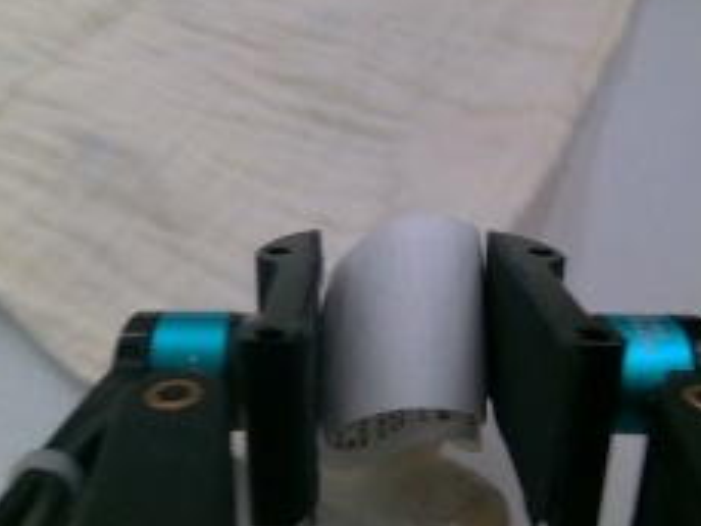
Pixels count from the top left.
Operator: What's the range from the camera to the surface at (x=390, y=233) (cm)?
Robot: approximately 10.0 cm
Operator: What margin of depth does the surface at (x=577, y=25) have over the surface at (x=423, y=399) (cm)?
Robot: approximately 12.4 cm
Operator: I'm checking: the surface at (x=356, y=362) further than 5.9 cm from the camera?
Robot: yes
